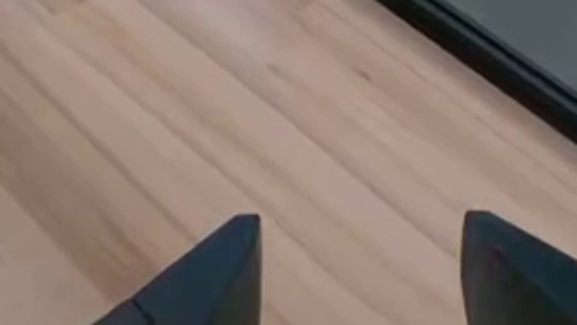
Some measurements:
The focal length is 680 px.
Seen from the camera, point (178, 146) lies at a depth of 37.6 cm.
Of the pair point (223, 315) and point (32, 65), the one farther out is point (32, 65).
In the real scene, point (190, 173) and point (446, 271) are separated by 14.6 cm, point to point.
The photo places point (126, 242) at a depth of 33.8 cm.
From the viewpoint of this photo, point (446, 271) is 36.2 cm away.
